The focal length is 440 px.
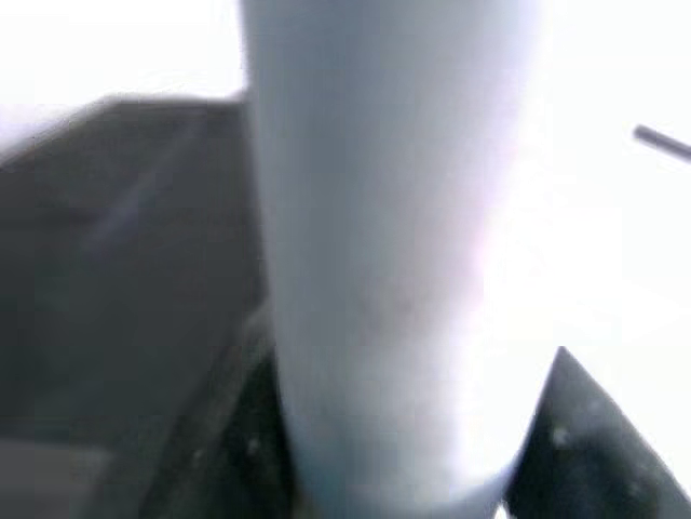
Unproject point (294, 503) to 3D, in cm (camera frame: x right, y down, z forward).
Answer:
(-0.8, 3.8, 6.7)

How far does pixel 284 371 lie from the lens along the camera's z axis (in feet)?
0.201

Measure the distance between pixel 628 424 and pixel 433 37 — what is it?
0.057m

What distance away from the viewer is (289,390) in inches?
2.41

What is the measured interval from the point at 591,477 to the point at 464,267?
34mm

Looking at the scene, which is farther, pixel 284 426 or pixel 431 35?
pixel 284 426

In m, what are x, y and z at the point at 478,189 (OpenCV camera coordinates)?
(0.015, -0.007, 0.049)

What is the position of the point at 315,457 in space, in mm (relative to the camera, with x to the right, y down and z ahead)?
(-4, 29, 62)

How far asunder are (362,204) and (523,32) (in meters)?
0.023

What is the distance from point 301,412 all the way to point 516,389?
0.029 m

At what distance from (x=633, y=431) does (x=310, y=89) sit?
61 millimetres

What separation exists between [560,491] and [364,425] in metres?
0.029

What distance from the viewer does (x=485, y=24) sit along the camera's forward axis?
0.042 metres

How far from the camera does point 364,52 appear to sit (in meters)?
0.043

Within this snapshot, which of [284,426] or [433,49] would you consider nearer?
[433,49]

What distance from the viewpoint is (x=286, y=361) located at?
0.197ft

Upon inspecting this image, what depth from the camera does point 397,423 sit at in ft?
0.178

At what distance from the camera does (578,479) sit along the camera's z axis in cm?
5.8

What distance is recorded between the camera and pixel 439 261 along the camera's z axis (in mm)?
51

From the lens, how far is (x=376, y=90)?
45 millimetres
